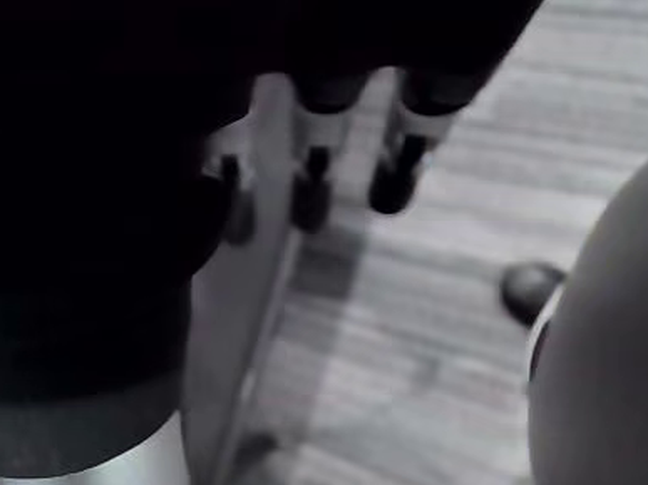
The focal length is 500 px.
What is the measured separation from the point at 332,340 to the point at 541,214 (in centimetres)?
26.4

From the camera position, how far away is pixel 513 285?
56.2cm

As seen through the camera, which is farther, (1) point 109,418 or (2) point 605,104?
(2) point 605,104

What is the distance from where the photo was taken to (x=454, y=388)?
0.56 m

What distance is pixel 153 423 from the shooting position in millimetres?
63

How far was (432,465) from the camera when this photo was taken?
558 mm

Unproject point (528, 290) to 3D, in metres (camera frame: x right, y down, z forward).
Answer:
(0.210, 0.051, 0.554)

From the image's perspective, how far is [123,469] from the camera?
61mm

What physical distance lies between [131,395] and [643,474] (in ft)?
0.23

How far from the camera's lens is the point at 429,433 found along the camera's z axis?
1.850 feet

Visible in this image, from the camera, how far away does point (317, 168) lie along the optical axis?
0.18m

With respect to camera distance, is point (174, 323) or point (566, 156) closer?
point (174, 323)

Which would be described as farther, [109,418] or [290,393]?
[290,393]

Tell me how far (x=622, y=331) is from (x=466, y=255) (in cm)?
51.1

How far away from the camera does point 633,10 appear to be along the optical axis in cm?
58.0

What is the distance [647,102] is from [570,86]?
73 mm

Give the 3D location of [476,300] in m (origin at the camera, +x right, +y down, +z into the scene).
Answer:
(0.164, 0.064, 0.574)

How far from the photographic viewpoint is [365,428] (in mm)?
581

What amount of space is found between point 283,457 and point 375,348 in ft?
0.57

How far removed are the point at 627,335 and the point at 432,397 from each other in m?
0.52

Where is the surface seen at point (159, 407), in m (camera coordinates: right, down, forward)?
(-0.021, 0.022, 0.064)
